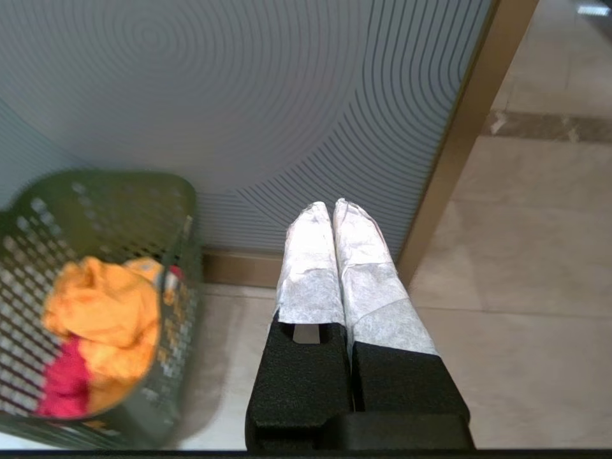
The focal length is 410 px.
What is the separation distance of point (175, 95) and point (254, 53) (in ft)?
0.416

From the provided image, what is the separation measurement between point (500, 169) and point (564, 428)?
0.706 m

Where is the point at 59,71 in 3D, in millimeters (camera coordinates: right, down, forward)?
(-320, -206, 527)

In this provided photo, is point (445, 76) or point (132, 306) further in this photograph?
point (132, 306)

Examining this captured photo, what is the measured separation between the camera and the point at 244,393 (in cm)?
76.0

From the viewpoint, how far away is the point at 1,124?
0.605 metres

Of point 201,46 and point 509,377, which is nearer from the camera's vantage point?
point 201,46

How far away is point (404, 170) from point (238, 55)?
0.947 feet

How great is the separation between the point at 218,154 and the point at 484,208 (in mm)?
757

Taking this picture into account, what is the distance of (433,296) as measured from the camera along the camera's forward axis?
901 millimetres

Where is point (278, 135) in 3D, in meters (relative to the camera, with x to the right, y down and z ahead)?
(-0.039, -0.133, 0.587)

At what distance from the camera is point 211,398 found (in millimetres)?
755

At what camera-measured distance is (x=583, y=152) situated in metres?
1.266

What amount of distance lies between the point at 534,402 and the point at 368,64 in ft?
2.164

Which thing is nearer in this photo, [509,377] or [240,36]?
[240,36]

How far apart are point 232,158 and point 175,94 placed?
12.6cm

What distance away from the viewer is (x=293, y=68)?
50.3 centimetres

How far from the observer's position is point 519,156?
123.2cm

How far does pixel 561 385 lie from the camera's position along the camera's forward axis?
2.560 ft

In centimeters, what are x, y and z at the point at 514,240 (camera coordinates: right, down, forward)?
(50.8, 2.8, 101.5)

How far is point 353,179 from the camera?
2.111ft
